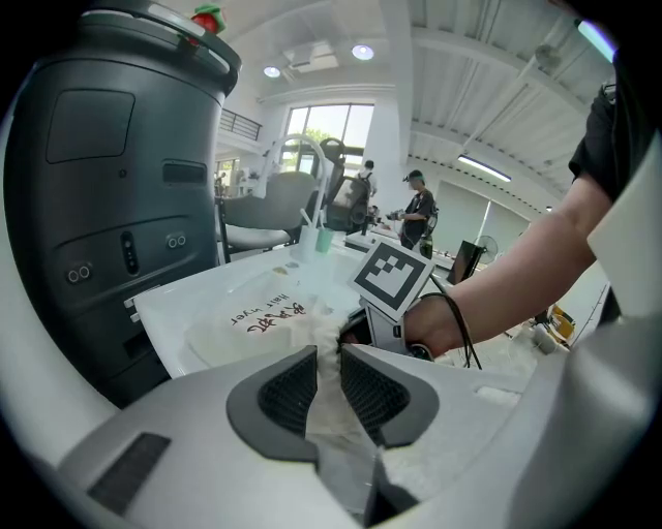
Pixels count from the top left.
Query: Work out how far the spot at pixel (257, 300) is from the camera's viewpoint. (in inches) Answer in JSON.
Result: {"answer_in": 9.1}
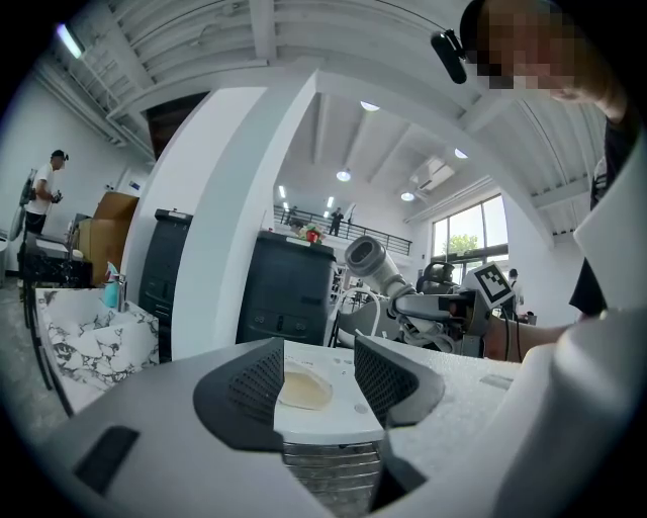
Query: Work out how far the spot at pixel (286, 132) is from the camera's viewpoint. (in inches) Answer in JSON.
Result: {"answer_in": 27.8}
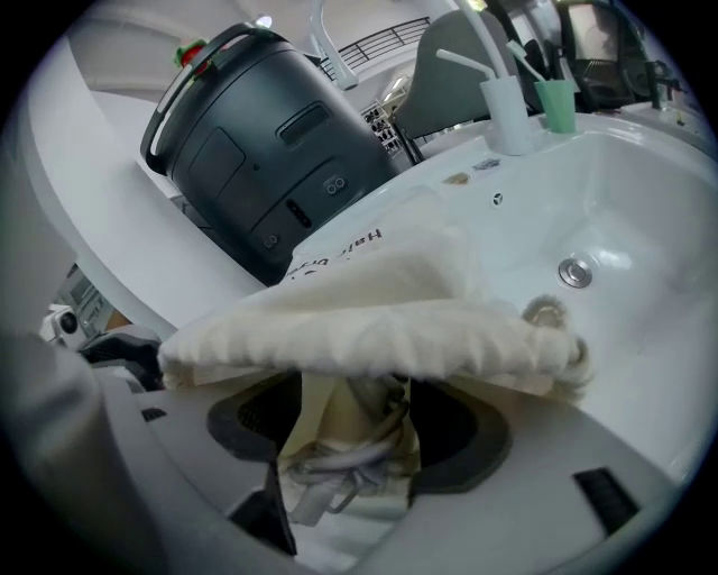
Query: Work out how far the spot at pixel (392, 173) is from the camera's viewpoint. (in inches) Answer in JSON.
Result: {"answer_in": 15.8}
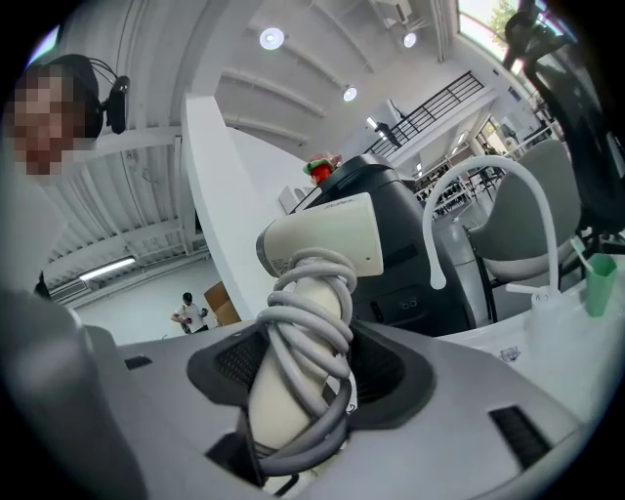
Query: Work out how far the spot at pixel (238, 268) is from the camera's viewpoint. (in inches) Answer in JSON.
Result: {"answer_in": 18.4}
